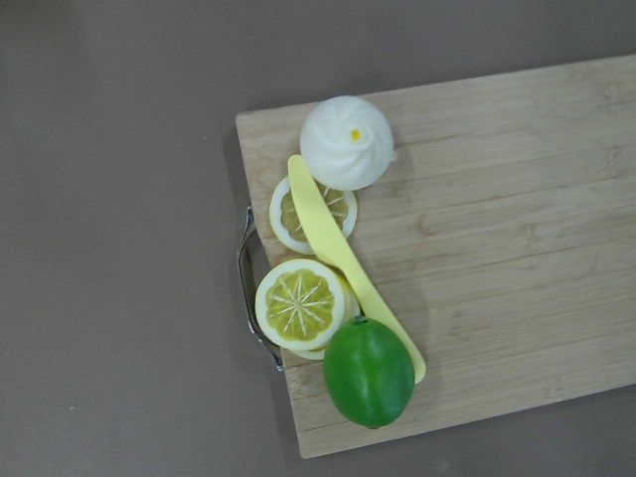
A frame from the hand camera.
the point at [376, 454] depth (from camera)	13 inches
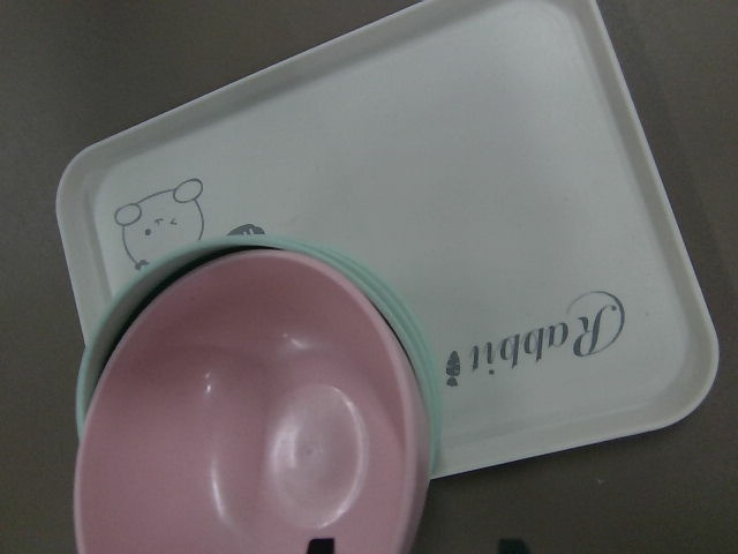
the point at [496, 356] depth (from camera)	10 inches
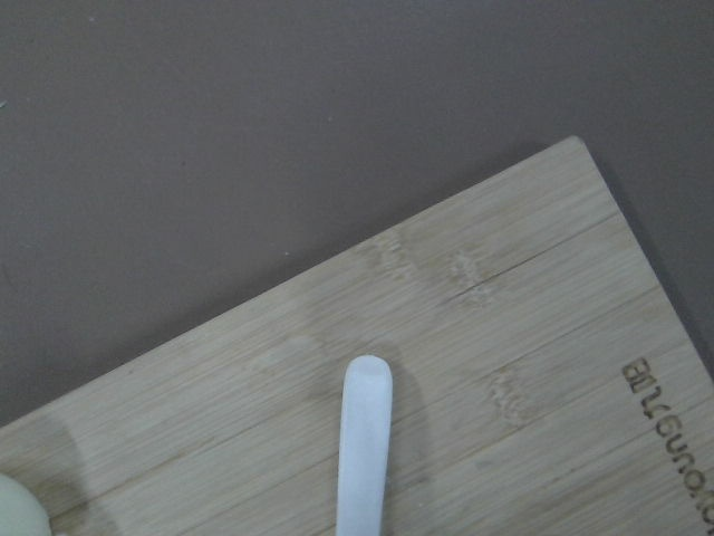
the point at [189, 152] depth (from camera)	8 inches
